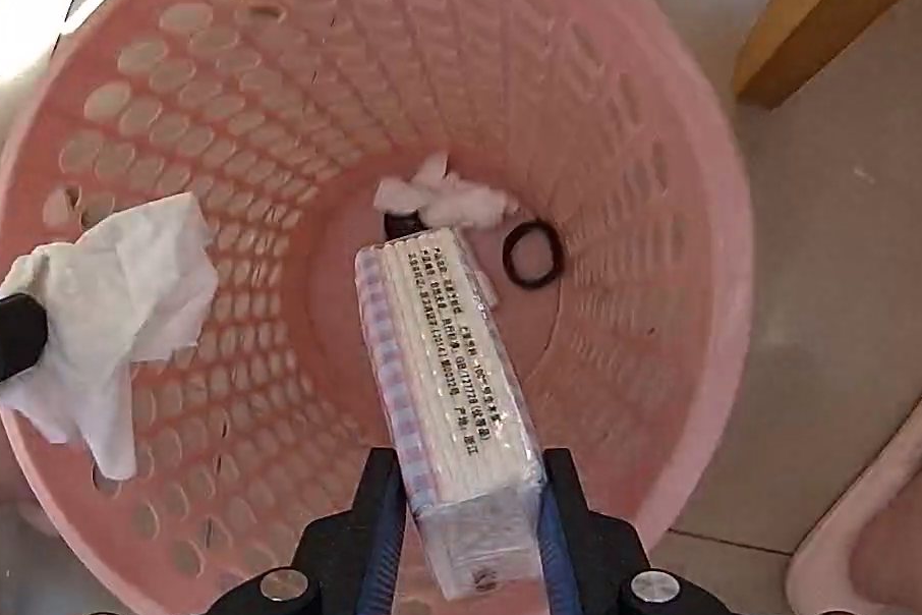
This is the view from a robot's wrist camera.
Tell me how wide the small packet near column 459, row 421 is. 0.025 metres
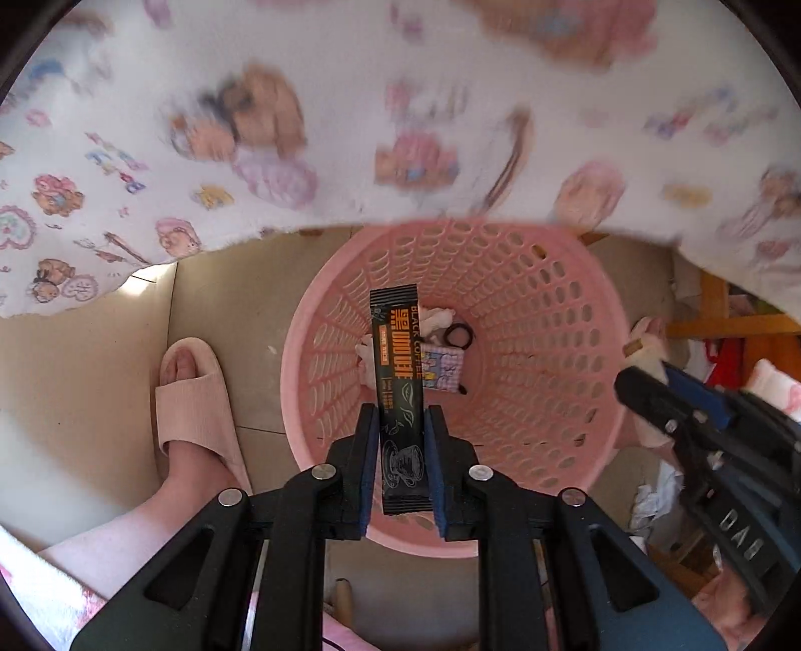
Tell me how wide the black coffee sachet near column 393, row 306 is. 0.018 metres
